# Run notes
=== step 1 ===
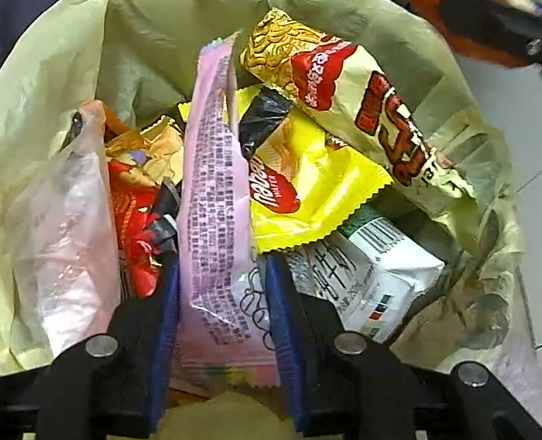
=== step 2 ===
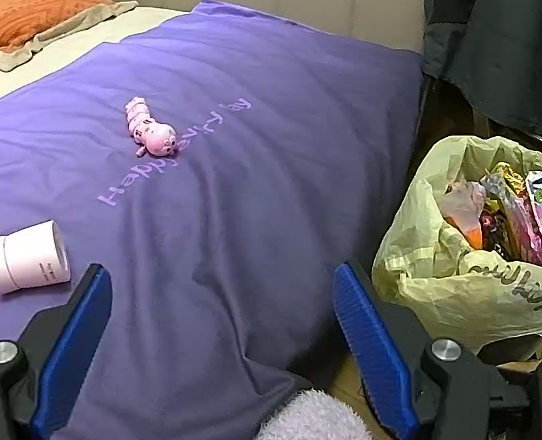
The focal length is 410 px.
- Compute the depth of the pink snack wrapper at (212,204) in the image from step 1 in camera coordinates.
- The camera is 11.1 centimetres from the pink snack wrapper at (212,204) in the image from step 1.
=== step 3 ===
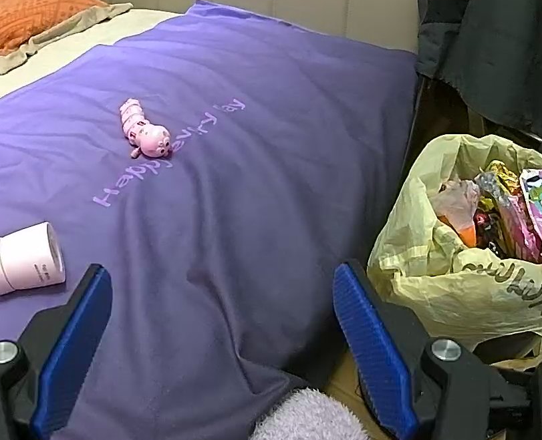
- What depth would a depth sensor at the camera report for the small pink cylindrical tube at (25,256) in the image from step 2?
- Approximately 27.8 centimetres.
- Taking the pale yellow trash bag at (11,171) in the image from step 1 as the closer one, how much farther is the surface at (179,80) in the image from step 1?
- It's 8.4 centimetres deeper.
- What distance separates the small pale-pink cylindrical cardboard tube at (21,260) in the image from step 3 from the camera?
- 27.8 centimetres.
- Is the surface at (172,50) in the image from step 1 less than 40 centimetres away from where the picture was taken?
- yes
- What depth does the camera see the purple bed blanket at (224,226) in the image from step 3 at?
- Roughly 36.7 centimetres.
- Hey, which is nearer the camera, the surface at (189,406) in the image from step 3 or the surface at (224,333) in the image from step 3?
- The surface at (189,406) in the image from step 3 is in front.
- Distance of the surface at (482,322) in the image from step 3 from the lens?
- Roughly 27.5 centimetres from the viewpoint.
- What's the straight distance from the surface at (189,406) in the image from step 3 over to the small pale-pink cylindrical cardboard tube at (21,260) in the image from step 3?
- Approximately 17.1 centimetres.
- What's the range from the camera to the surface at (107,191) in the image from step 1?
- That's 11.7 centimetres.
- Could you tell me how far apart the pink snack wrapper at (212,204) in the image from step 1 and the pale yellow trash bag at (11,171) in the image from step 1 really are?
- 6.5 centimetres
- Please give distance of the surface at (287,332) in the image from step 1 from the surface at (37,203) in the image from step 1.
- About 8.3 centimetres, straight-line.
